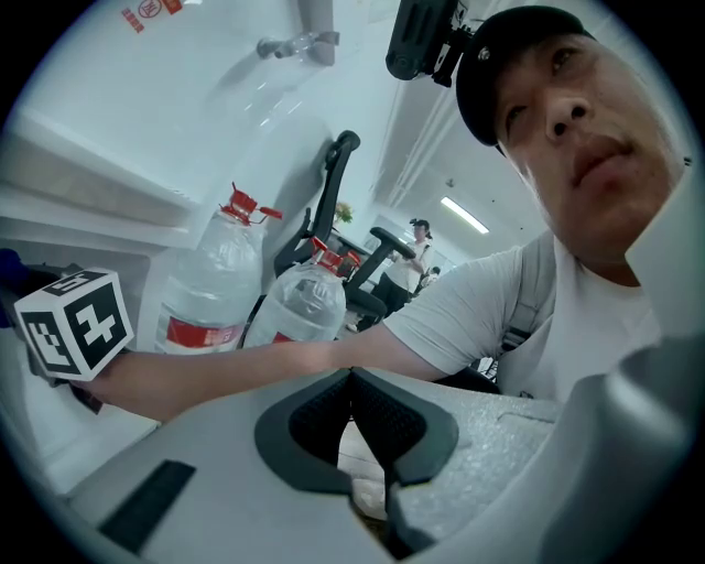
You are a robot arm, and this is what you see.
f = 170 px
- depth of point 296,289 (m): 0.428
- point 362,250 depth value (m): 1.274
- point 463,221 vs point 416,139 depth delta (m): 1.508
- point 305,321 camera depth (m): 0.436
